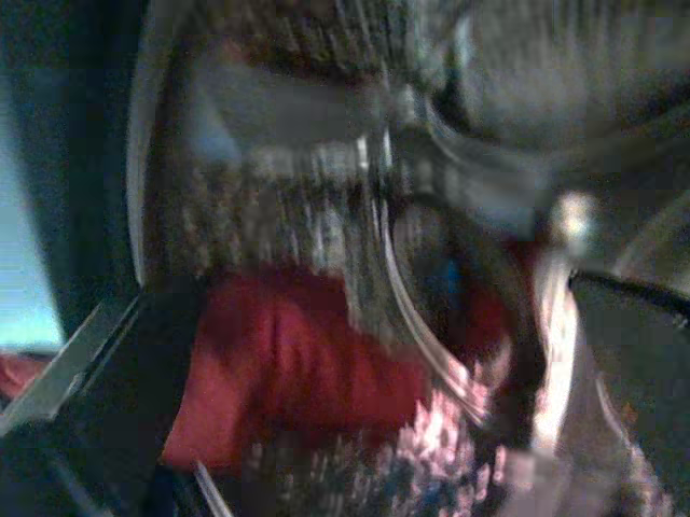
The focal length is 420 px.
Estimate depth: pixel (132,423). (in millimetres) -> That's 73 millimetres.
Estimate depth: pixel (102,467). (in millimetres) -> That's 64 millimetres.
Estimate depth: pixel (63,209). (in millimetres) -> That's 213 millimetres.
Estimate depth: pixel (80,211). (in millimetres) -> That's 221 millimetres.
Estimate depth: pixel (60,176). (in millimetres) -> That's 206 millimetres.
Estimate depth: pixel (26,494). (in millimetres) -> That's 56 millimetres.
